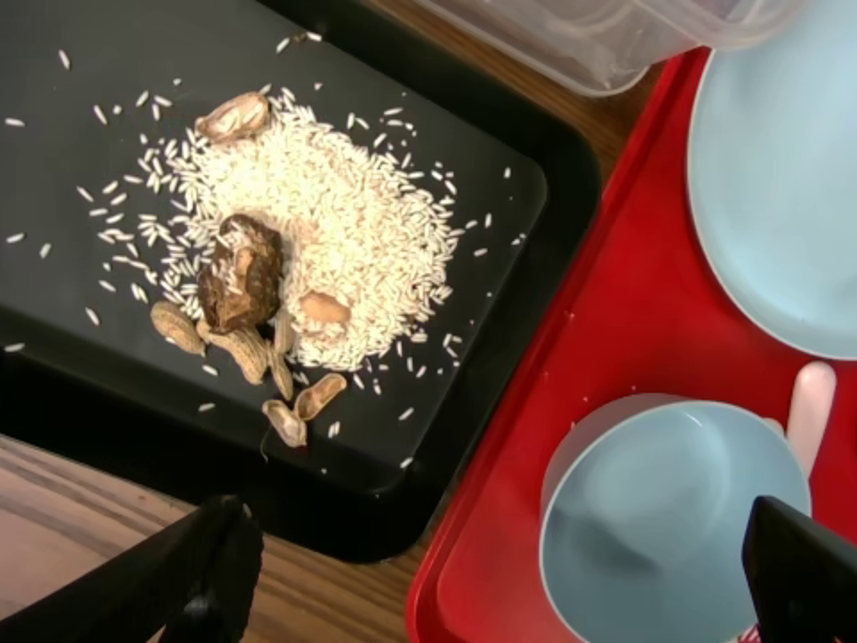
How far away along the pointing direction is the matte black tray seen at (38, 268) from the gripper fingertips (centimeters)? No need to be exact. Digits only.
14

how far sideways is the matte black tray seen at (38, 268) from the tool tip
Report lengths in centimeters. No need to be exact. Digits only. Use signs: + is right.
-18

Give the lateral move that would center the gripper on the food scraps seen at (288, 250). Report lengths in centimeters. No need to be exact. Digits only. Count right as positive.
-8

